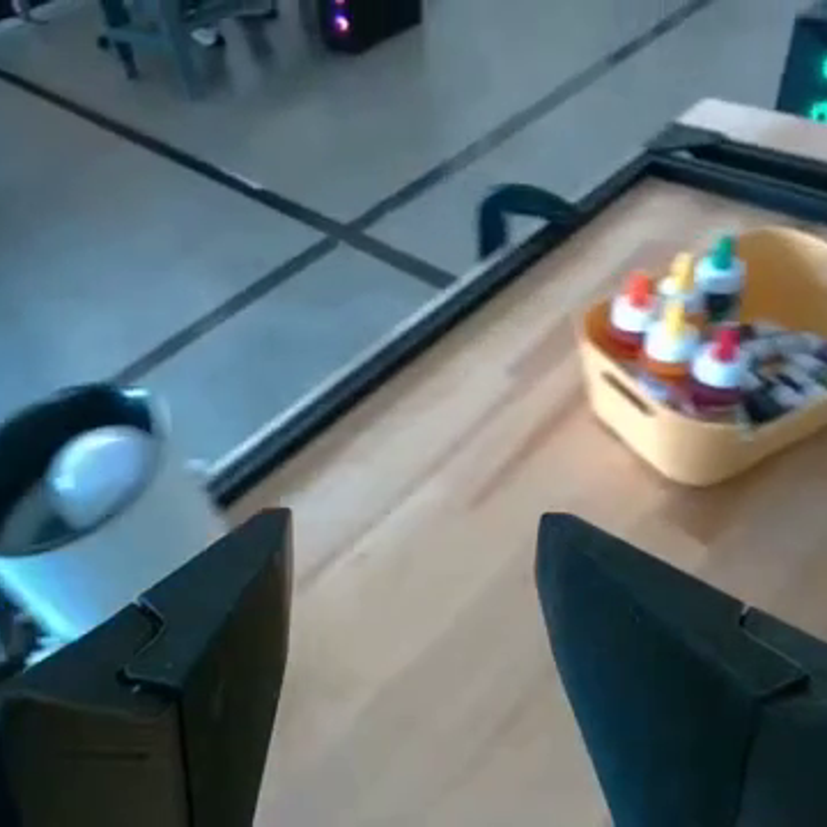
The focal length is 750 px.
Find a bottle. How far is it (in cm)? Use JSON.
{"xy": [632, 308], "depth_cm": 49.1}
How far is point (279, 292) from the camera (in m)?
2.417
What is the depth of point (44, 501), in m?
0.374
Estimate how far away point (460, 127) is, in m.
2.967
